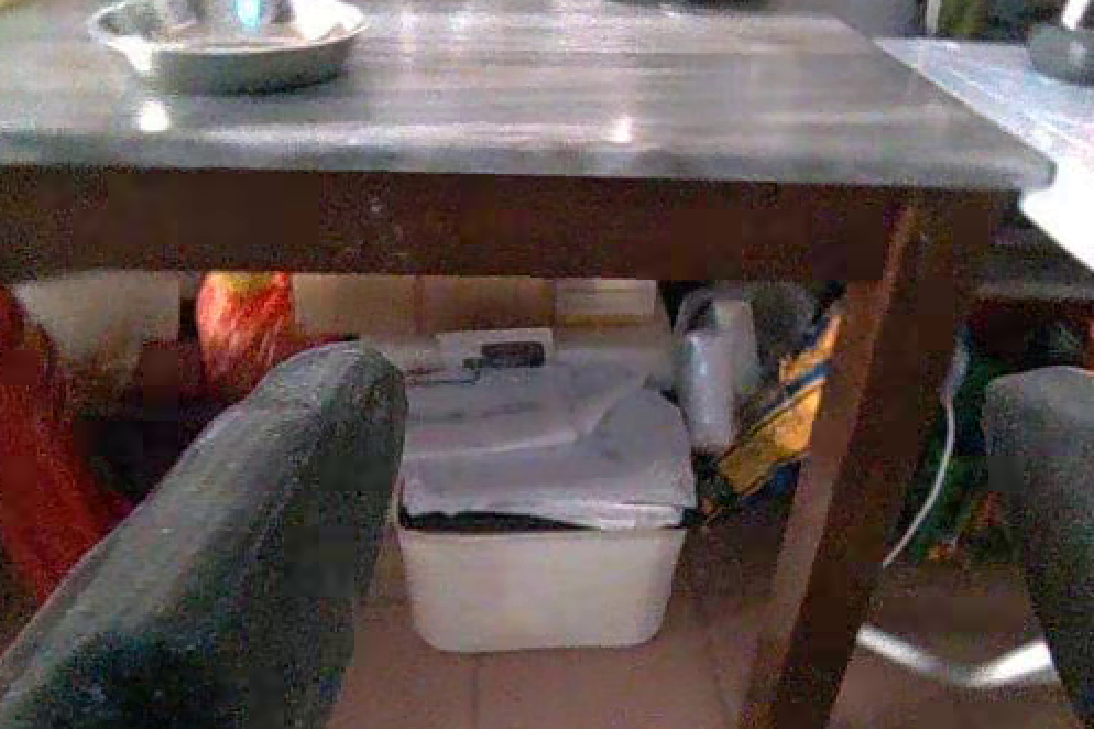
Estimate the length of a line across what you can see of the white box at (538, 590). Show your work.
Physical span: about 29.1 cm
Opposite edges: (407, 589), (669, 591)
Apparent span = sqrt((669 - 407)^2 + (591 - 589)^2) = 262 px
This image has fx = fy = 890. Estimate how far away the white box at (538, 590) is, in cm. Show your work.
Depth = focal length * physical span / apparent span = 890 * 29.1 / 262 = 98.9 cm
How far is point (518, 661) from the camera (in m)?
1.028
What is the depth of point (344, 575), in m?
0.082
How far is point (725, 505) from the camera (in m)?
1.101
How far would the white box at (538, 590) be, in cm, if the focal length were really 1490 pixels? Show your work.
Depth = focal length * physical span / apparent span = 1490 * 29.1 / 262 = 165.5 cm
